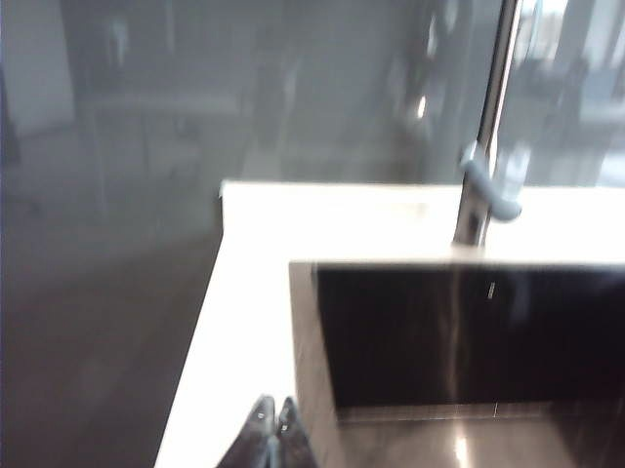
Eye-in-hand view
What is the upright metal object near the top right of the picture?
A faucet
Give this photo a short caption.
Metal sink in a white countertop
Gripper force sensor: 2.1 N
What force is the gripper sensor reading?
The gripper force sensor reads 2.1 N.
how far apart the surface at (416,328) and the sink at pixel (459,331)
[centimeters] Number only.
5.6
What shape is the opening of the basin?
Rectangular
